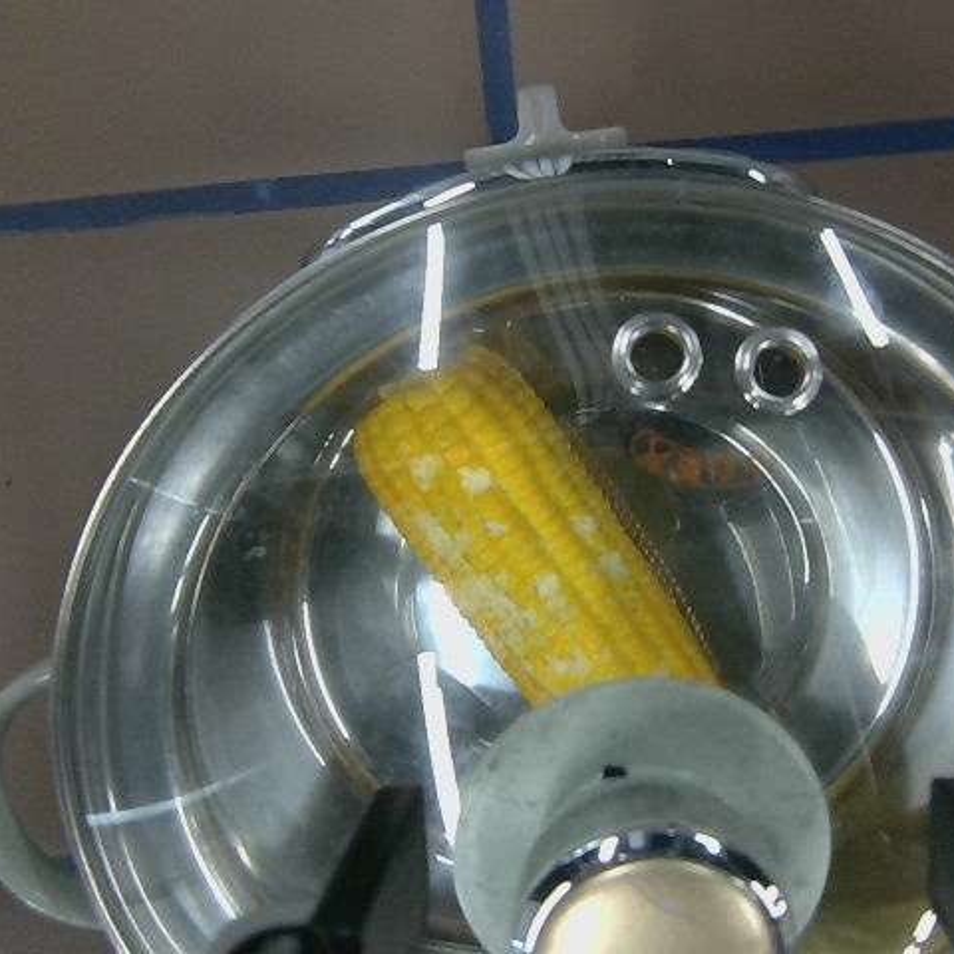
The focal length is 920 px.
Operator: Identify whether the corn near (x=466, y=458) is left or right of the gripper in the image.
Robot: left
Operator: Is the separation between the lid near (x=642, y=412) and the tool tip below 9 inches?
Robot: yes
Operator: Forward distance along the gripper's axis, fingertips to the corn near (x=466, y=458), in inches? Leave out the unit.
Robot: 2.5
